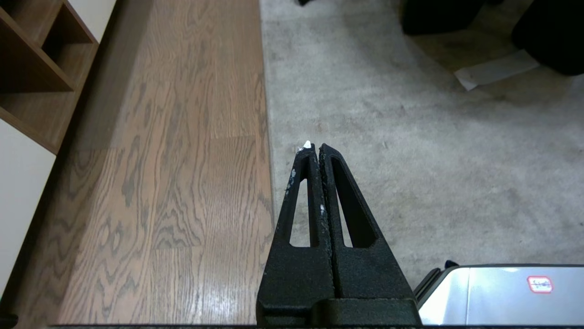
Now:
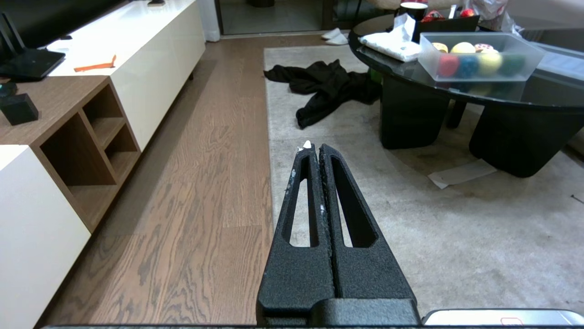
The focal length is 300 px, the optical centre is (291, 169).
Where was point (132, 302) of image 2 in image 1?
[121, 224]
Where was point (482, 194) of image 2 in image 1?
[515, 97]
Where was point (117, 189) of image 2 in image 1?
[76, 97]
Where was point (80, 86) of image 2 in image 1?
out of view
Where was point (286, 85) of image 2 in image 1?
out of view
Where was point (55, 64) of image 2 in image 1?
out of view
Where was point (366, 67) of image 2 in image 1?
out of view
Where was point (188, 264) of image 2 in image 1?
[175, 182]
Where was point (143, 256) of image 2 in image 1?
[125, 173]
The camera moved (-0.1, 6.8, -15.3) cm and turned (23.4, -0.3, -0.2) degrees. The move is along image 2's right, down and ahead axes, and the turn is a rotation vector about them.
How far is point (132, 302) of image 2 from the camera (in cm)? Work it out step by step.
In image 1: (121, 224)
Lens distortion: small
With the camera's turn undone = (121, 224) rotated by (-23.4, 0.3, 0.2) degrees = (92, 369)
Shift in y = 369 - 302 = 67 px
Pixels from centre = 369 - 169 = 200 px
Depth = (focal length * move down - pixels from centre * move ahead) / shift = (300 * 6.8 - 200 * (-15.3)) / 67 = (2040 - (-3060)) / 67 = 5100 / 67 = 76.1 cm
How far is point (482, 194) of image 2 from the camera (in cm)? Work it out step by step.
In image 1: (515, 97)
Lens distortion: small
With the camera's turn undone = (515, 97) rotated by (-23.4, 0.3, 0.2) degrees = (515, 222)
Shift in x = 515 - 482 = 33 px
Pixels from centre = 515 - 291 = 224 px
Depth = (focal length * move right - pixels from centre * move ahead) / shift = (300 * (-0.1) - 224 * (-15.3)) / 33 = (-30 - (-3427.2)) / 33 = 3397.2 / 33 = 102.9 cm
